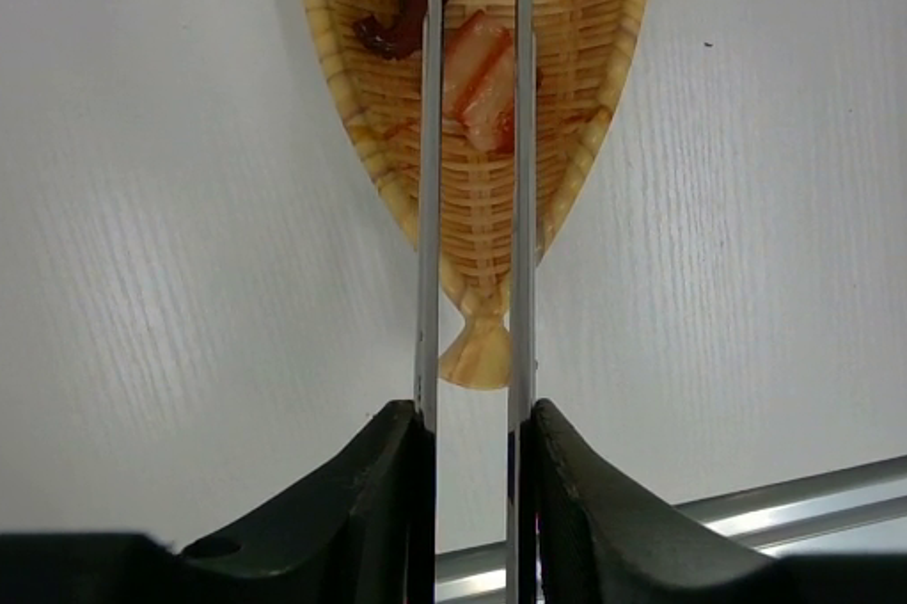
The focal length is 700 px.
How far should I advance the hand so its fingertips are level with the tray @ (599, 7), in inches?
5.3 in

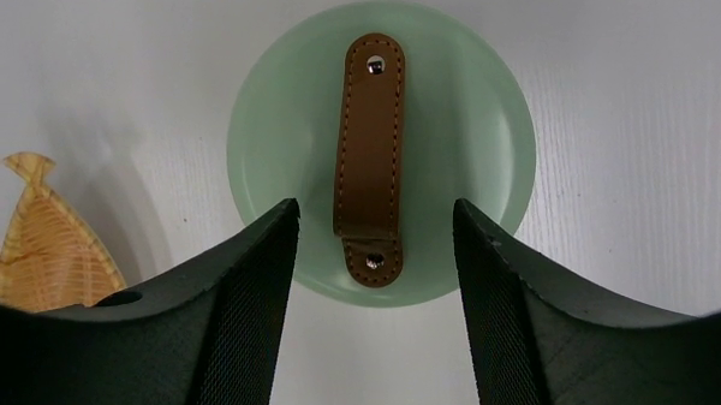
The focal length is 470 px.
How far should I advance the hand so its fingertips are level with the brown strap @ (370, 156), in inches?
0.3 in

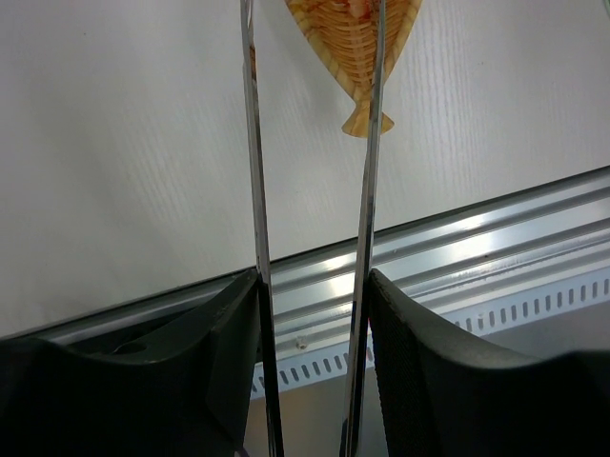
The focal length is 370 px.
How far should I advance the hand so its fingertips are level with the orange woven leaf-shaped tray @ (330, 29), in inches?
6.3 in

